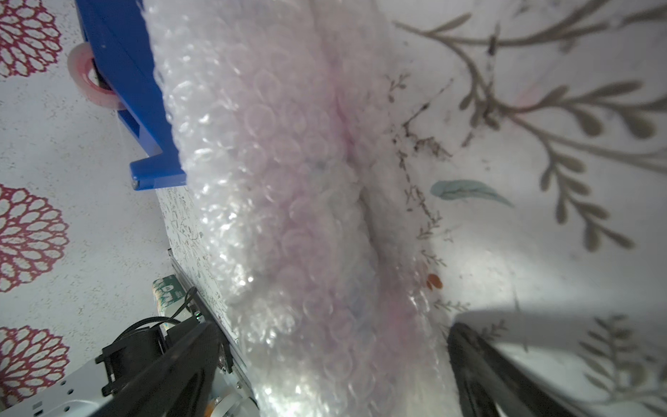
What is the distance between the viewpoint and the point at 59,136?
506 mm

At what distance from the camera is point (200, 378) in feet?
0.28

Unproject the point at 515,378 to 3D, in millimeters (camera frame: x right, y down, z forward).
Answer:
(51, 44, 68)

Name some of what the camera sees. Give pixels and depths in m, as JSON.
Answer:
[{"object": "roll", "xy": [290, 177], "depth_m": 0.084}, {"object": "blue tape dispenser", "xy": [126, 84], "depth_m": 0.189}]

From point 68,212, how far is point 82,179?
76 mm

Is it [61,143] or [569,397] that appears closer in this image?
[569,397]

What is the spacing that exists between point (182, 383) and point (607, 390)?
125 millimetres

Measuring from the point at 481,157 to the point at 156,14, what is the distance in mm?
116

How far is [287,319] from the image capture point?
0.08 m

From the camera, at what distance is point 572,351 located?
72 millimetres

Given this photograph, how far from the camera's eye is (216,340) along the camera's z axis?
0.10 metres

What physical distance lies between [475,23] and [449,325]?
3.91 inches

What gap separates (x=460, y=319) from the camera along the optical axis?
0.313 feet

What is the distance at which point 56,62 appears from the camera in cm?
48.3

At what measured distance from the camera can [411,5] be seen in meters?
0.08

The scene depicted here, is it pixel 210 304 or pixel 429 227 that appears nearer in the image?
pixel 429 227

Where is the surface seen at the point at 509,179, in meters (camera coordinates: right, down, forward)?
(0.053, -0.008, 0.072)

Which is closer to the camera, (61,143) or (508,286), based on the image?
(508,286)
